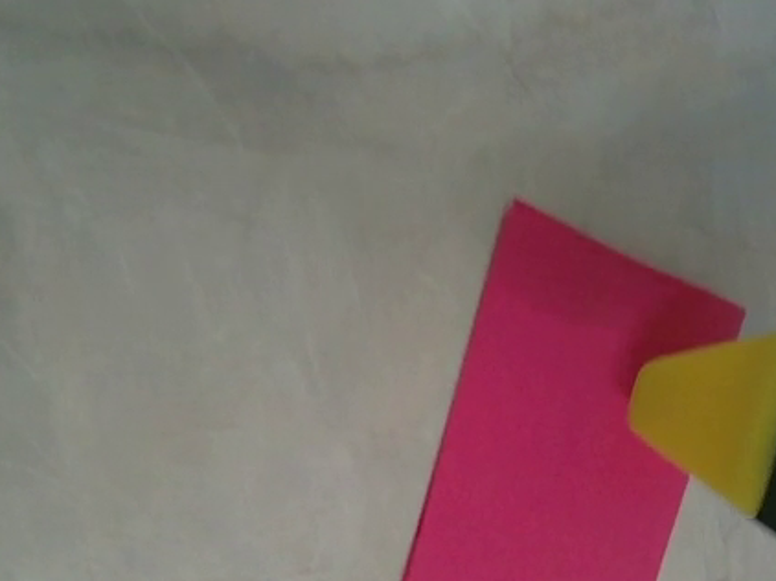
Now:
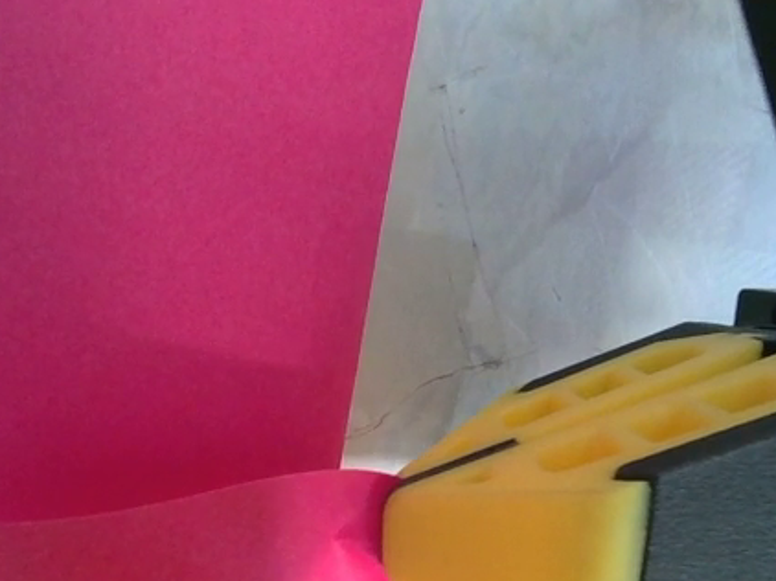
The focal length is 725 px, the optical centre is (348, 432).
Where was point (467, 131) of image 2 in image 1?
hidden
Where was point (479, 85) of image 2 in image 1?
hidden
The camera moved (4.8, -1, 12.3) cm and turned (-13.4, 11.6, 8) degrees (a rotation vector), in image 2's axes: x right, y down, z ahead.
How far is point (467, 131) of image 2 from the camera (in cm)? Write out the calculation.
In image 1: hidden, so can't triangulate
Depth ~ 12.7 cm
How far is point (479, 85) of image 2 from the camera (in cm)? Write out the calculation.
In image 1: hidden, so can't triangulate
Depth ~ 12.6 cm
